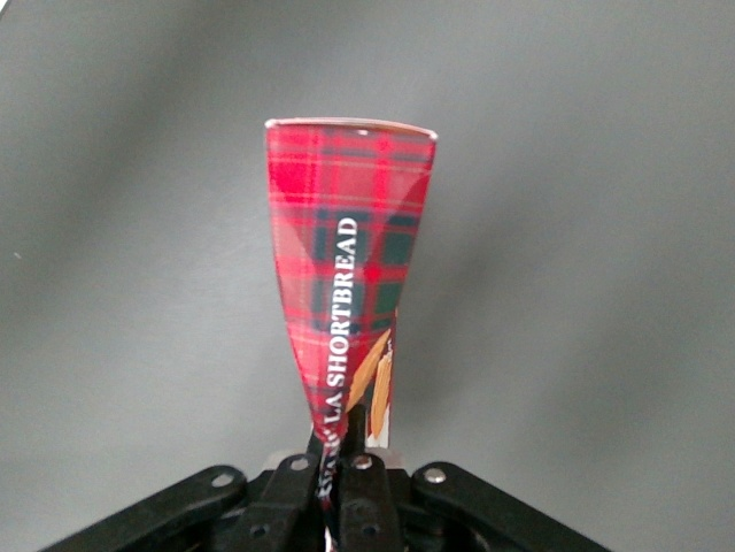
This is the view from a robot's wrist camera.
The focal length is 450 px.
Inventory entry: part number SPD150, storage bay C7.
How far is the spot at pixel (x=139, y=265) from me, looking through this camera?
Maybe 34.6 cm.
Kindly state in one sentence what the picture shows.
The picture shows a red tartan shortbread package gripped by black mechanical jaws against a grey background.
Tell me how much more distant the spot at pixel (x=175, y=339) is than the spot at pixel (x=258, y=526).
Approximately 26.9 cm.
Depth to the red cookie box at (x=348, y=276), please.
The camera is 10.7 cm from the red cookie box at (x=348, y=276).
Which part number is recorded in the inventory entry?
SPD150
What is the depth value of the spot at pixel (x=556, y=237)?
Estimated at 36.0 cm.
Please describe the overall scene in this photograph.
A black gripper holds a red tartan package with white lettering that includes the word "SHORTBREAD". The package also shows pictures of golden-brown biscuits. The background is a plain grey surface.
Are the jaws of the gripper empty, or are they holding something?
Holding something
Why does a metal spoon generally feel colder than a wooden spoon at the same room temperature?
Metal conducts heat away from the hand more quickly than wood does.
